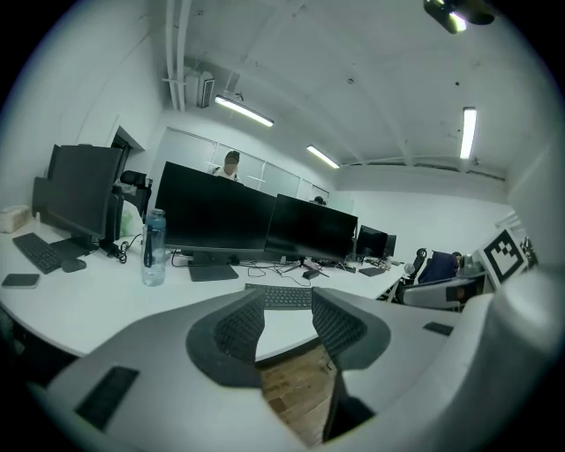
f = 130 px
range to pixel 333,120 = 2.55 m.
relative depth pixel 284,166 wrt pixel 212,310 = 3.36 m.
depth of pixel 378,149 = 2.92 m.
farther from viewpoint pixel 327,281 vs pixel 300,155 = Pixel 300,155.
pixel 392,259 z-depth = 1.43 m.
3D dist pixel 284,166 to pixel 300,155 = 0.67 m.
d(pixel 392,259, pixel 327,281) = 1.28 m.
